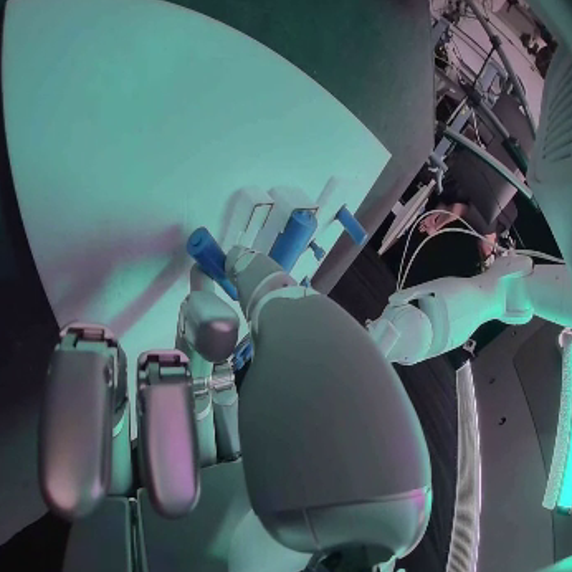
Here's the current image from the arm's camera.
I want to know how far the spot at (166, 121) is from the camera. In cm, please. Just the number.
7.3
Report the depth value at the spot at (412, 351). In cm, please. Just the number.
35.8
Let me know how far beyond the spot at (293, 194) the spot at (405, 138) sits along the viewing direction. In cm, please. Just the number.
15.5
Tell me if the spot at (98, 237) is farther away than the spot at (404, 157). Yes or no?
no
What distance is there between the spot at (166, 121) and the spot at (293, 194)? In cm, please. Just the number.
11.2
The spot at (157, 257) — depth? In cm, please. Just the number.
11.1
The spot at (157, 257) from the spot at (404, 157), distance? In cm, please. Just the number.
46.0
